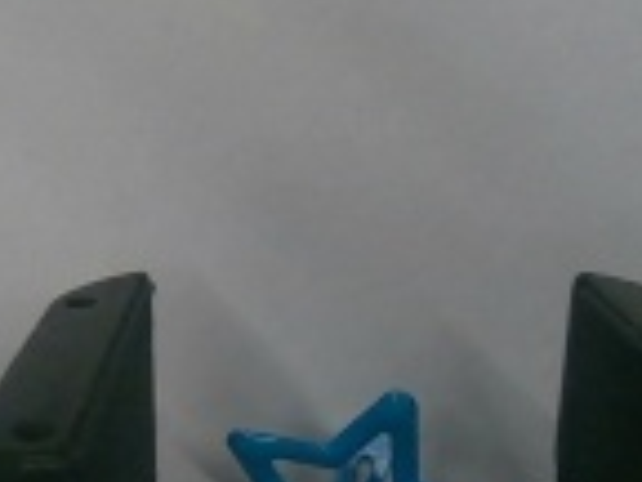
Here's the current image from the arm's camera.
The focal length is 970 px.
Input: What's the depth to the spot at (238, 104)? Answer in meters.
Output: 0.128 m
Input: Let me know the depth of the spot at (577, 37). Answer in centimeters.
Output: 13.4 cm
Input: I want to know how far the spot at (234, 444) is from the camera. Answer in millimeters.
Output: 113 mm
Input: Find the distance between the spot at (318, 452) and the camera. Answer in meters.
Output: 0.114 m
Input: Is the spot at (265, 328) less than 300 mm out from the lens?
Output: yes
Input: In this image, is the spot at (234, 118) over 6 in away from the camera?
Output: no
